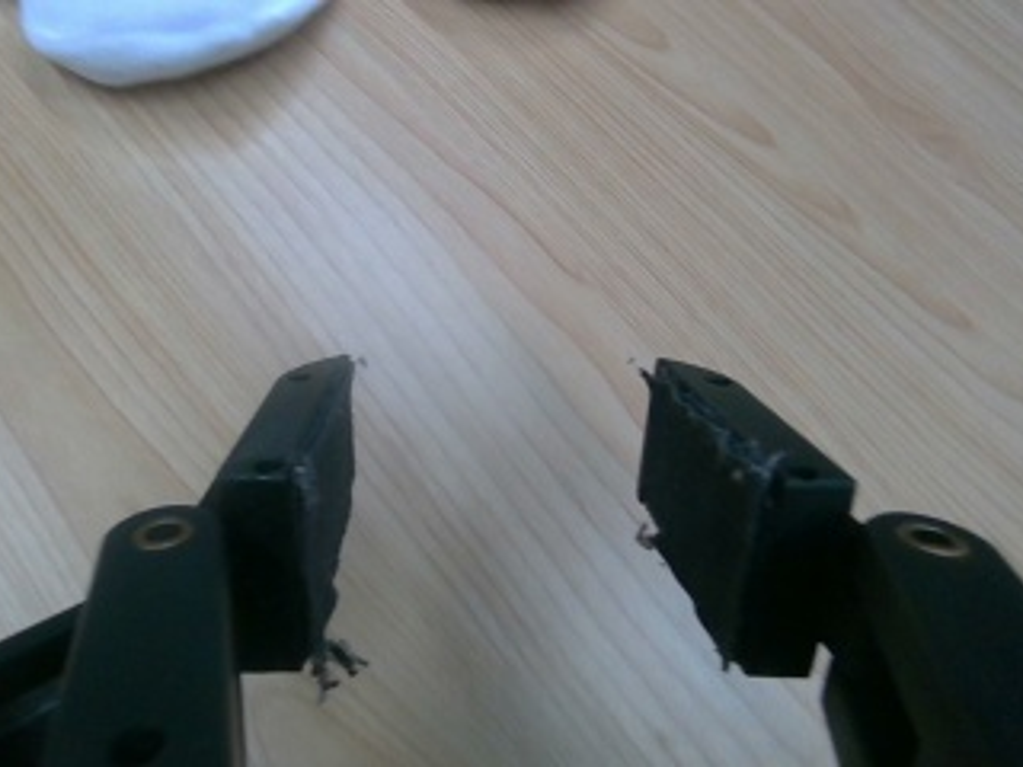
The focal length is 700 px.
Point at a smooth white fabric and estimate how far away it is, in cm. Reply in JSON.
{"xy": [123, 39], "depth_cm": 19.2}
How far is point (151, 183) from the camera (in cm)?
18.2
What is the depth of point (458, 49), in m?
0.220
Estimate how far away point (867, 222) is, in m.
0.226
